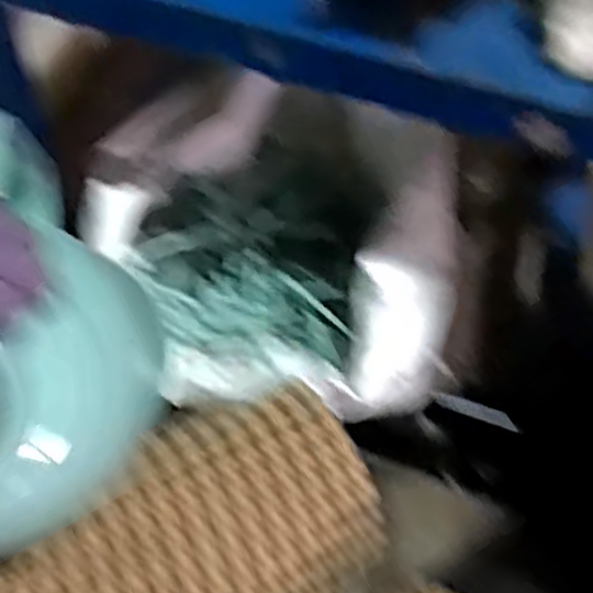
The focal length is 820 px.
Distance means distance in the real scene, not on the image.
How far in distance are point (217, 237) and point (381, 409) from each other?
0.758 feet

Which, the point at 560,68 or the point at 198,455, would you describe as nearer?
the point at 198,455

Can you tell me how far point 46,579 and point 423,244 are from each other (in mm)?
417

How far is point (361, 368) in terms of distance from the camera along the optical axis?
68.3cm

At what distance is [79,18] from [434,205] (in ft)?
1.026

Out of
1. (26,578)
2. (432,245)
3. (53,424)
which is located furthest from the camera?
(432,245)

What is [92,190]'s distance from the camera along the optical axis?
0.726 metres

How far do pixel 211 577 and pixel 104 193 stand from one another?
16.41 inches

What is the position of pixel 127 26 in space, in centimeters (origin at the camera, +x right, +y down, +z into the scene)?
(-11.4, -18.3, 54.8)

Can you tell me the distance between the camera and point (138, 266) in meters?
0.765

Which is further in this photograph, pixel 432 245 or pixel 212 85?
pixel 212 85

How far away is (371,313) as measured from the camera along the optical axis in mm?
697

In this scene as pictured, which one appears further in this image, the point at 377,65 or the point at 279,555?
the point at 377,65

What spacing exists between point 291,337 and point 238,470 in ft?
1.244

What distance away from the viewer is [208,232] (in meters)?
0.785

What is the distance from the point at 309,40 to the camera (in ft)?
1.663

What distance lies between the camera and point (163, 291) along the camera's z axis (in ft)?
2.472

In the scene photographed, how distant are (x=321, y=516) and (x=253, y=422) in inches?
2.32

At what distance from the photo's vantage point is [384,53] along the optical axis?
49.7cm

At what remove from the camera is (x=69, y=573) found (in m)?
0.387

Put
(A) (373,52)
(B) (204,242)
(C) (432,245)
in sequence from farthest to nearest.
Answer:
(B) (204,242) → (C) (432,245) → (A) (373,52)

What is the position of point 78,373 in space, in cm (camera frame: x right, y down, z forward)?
(-8.3, 2.9, 31.4)

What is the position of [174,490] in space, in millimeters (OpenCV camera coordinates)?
(-60, 94, 405)
